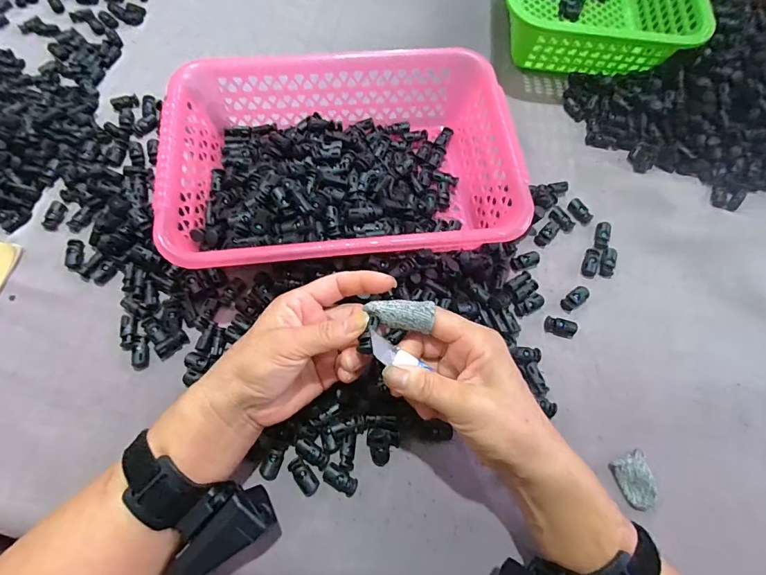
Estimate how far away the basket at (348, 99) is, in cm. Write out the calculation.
Endpoints: (155, 168), (522, 151)
True size ≈ 34.4 cm
Apparent size = sqrt((522 - 155)^2 + (168 - 151)^2) = 367 px
Focal length ≈ 420 px
Distance = focal length * true size / apparent size = 420 * 34.4 / 367 = 39.4 cm
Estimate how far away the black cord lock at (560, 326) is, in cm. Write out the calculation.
Endpoints: (543, 322), (577, 331)
True size ≈ 3.2 cm
Apparent size = sqrt((577 - 543)^2 + (331 - 322)^2) = 35 px
Distance = focal length * true size / apparent size = 420 * 3.2 / 35 = 38.4 cm
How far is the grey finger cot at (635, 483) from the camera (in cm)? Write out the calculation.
Endpoints: (625, 455), (650, 508)
True size ≈ 4.8 cm
Apparent size = sqrt((650 - 625)^2 + (508 - 455)^2) = 59 px
Distance = focal length * true size / apparent size = 420 * 4.8 / 59 = 34.2 cm
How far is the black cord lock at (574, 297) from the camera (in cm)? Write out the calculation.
Endpoints: (561, 308), (588, 289)
True size ≈ 3.1 cm
Apparent size = sqrt((588 - 561)^2 + (308 - 289)^2) = 33 px
Distance = focal length * true size / apparent size = 420 * 3.1 / 33 = 39.5 cm
